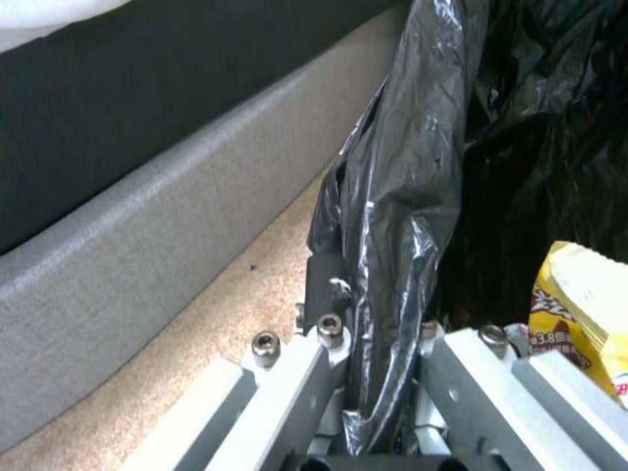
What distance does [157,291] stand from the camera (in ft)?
1.423

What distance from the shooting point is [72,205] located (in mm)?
330

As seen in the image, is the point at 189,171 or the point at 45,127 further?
the point at 189,171

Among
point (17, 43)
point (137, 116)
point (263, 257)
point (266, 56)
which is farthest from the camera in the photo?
point (263, 257)

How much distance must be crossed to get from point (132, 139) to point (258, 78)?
0.165m

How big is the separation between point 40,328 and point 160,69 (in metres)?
0.251

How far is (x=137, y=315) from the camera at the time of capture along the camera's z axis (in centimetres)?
42.6

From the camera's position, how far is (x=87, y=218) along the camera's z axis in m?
0.336

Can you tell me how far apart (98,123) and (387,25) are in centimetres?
47.2

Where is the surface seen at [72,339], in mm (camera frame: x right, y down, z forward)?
(-289, 91, 376)

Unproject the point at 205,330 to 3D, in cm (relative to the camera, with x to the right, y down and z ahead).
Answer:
(-15.8, 10.2, 46.4)

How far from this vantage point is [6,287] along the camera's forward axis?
304 millimetres

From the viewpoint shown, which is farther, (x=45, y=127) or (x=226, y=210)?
(x=226, y=210)

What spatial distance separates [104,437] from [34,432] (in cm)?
9.4

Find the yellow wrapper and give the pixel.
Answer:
(586, 307)

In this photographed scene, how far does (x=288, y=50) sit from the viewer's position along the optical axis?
1.423 feet

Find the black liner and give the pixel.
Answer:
[392,216]

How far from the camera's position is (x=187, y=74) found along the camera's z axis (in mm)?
355

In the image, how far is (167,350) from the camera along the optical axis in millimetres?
455
